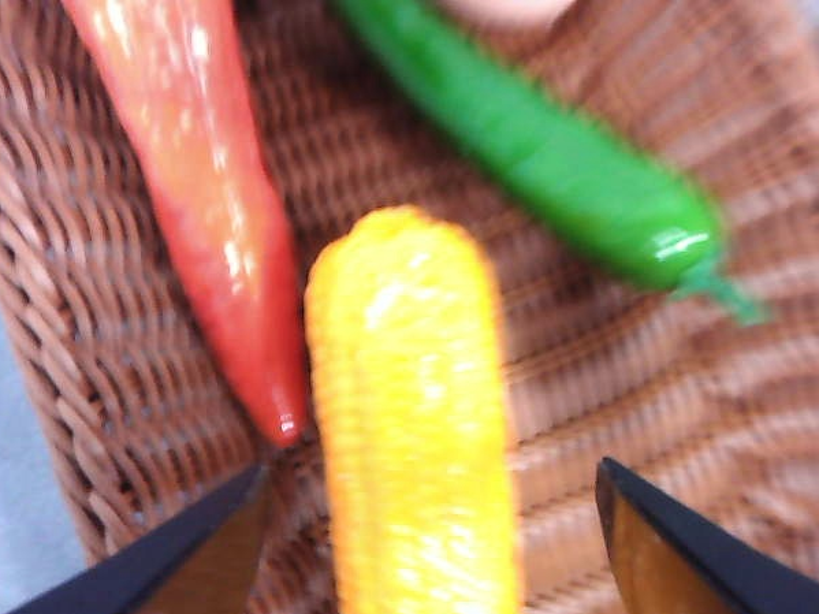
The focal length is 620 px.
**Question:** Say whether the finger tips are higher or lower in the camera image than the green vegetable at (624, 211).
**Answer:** Lower

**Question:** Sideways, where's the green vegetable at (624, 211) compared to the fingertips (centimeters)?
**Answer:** Right 4.8 cm

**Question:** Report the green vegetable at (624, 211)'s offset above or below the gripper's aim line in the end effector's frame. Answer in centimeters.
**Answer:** Up 4.3 cm

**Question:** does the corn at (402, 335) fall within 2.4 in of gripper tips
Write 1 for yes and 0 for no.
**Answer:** 1

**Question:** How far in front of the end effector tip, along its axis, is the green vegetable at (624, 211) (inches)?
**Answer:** 2.3 in

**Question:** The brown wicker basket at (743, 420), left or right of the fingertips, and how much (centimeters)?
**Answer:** Right 8.9 cm

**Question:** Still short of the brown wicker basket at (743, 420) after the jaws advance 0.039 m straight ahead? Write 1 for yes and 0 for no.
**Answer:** 1

